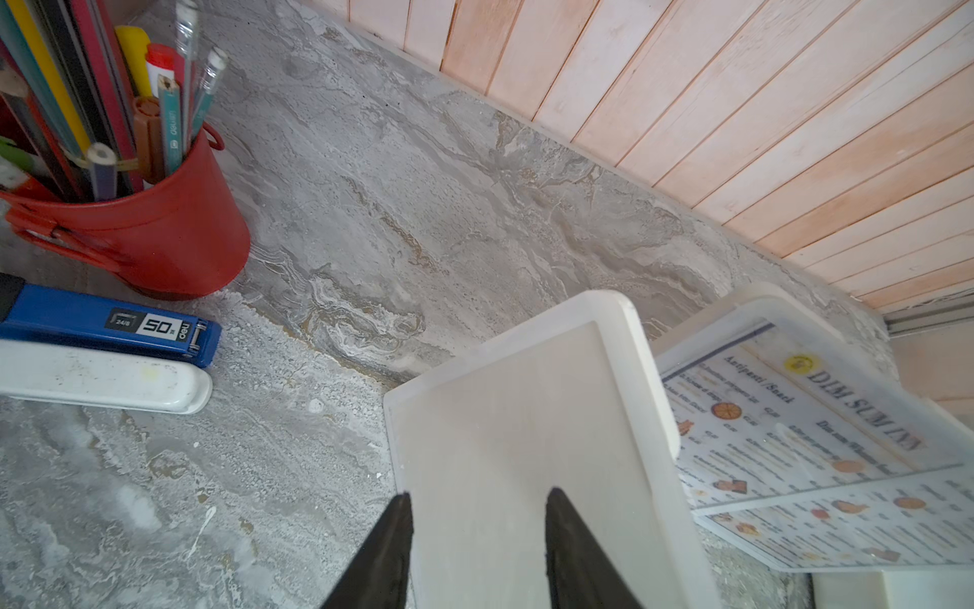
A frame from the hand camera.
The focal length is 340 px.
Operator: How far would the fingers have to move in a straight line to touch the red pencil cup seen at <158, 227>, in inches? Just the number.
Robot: 8.6
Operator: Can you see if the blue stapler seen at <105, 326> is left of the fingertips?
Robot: yep
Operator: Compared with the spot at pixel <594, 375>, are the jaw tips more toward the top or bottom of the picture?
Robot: bottom
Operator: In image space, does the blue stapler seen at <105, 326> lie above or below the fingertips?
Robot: above
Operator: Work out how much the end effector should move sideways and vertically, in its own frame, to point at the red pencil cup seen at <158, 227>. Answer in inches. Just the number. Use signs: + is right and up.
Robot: [-6.9, 1.7]
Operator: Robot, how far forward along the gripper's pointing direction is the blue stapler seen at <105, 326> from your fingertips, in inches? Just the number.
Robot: 4.6
